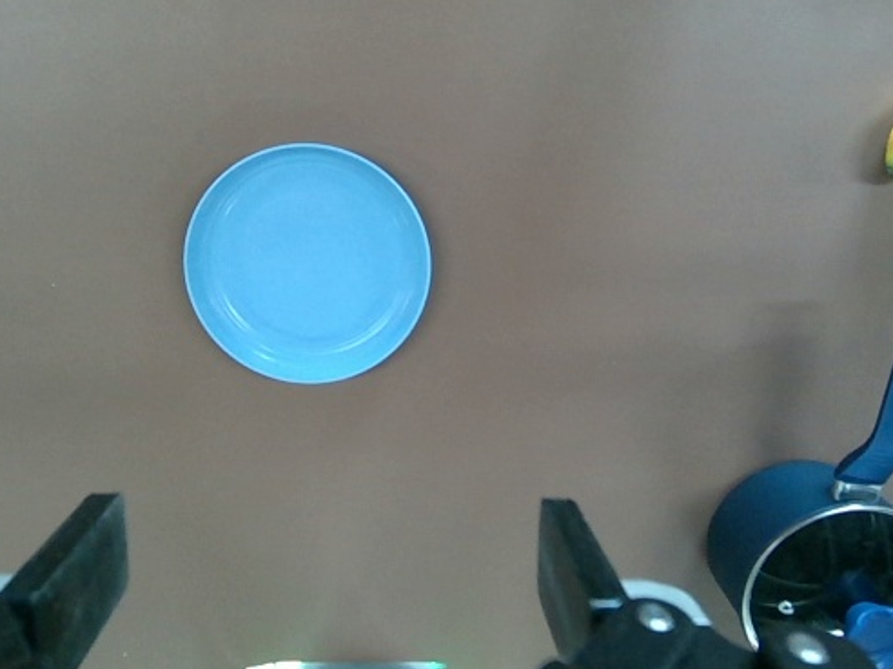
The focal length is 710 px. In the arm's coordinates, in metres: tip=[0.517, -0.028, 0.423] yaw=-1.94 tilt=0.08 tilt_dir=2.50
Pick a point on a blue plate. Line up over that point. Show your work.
Blue plate: at (305, 249)
Going straight down, the gripper lands at: (378, 232)
Gap right in the image ≈ -0.060 m
Gap up in the image ≈ -0.014 m
Image right, in the arm's axes = (cos(yaw), sin(yaw)) = (cos(-1.94), sin(-1.94)) = (-0.361, -0.933)
Image up, in the arm's axes = (-sin(yaw), cos(yaw)) = (0.933, -0.361)
Move = gap right · image right + gap up · image up = -0.060 · (-0.361, -0.933) + (-0.014) · (0.933, -0.361) = (0.009, 0.061) m
Target = tip + move = (0.517, -0.028) + (0.009, 0.061) = (0.526, 0.033) m
Distance to move = √(0.009² + 0.061²) = 0.062 m
Lined up before moving (within 0.02 m)? 0.062 ≥ 0.02, so no
